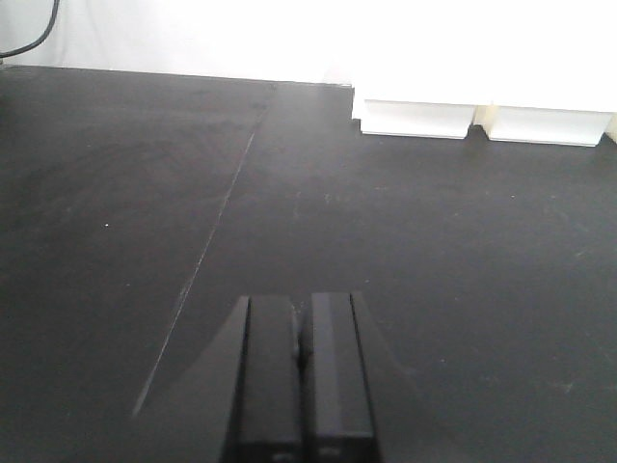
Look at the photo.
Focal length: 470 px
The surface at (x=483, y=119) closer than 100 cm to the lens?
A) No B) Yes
B
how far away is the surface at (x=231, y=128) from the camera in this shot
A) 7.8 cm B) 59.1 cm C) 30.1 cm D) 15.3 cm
B
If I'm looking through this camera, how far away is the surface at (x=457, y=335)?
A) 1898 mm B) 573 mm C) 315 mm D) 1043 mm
C
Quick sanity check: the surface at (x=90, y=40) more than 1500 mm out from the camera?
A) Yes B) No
B
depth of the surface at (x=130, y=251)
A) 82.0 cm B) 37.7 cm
B
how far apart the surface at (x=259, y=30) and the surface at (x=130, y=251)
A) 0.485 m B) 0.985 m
A
